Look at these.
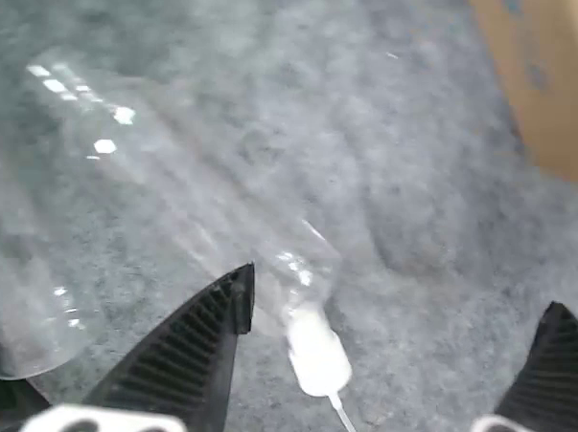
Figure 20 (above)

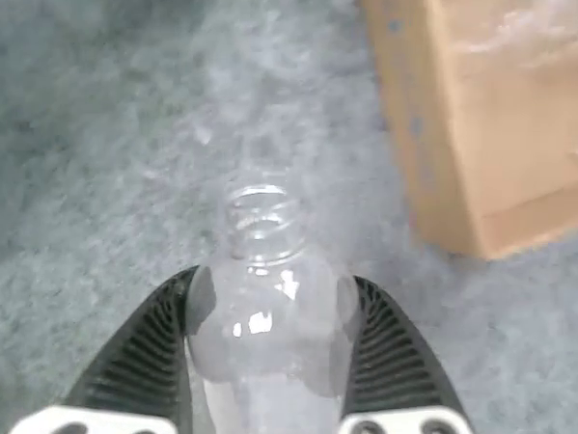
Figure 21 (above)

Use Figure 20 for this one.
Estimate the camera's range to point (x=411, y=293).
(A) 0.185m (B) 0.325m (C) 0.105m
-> A
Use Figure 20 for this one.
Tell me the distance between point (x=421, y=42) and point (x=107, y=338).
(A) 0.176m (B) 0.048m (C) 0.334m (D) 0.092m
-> A
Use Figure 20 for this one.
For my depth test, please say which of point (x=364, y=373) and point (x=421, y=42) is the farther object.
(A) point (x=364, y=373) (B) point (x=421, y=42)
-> A
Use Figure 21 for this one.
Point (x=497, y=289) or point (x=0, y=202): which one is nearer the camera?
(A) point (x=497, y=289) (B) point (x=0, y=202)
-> B
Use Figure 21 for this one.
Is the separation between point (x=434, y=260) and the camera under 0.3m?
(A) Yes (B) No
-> A
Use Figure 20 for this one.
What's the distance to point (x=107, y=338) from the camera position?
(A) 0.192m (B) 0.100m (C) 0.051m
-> A
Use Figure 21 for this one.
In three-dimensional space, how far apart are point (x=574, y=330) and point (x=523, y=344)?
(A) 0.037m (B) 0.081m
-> A
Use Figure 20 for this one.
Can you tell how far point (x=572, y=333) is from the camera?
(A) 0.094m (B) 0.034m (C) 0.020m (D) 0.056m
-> A
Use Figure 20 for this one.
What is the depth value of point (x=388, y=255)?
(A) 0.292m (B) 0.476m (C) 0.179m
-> C
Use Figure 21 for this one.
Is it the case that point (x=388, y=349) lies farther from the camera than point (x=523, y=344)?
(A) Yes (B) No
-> B
